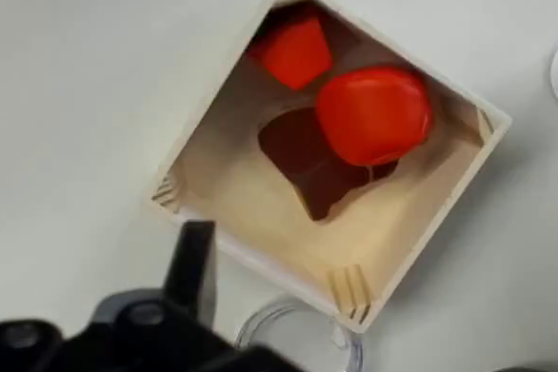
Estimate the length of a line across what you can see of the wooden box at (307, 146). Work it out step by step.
Physical size: about 13.9 cm
Edges: (219, 88), (434, 229)
Apparent size = sqrt((434 - 219)^2 + (229 - 88)^2) = 257 px
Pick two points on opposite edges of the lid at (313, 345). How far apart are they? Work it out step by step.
Physical size: about 7.5 cm
Edges: (252, 316), (361, 368)
Apparent size = sqrt((361 - 252)^2 + (368 - 316)^2) = 121 px
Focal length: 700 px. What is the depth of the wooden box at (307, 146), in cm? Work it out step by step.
Distance from the camera = focal length * physical size / apparent size = 700 * 13.9 / 257 = 37.9 cm
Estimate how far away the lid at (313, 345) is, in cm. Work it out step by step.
Distance from the camera = focal length * physical size / apparent size = 700 * 7.5 / 121 = 43.4 cm
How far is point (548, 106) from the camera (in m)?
0.40
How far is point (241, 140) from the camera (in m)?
0.39
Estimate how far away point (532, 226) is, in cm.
41.0
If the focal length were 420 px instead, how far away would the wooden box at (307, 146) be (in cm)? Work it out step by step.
Distance from the camera = focal length * physical size / apparent size = 420 * 13.9 / 257 = 22.7 cm
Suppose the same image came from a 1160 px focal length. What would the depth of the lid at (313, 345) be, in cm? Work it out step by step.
Distance from the camera = focal length * physical size / apparent size = 1160 * 7.5 / 121 = 71.9 cm
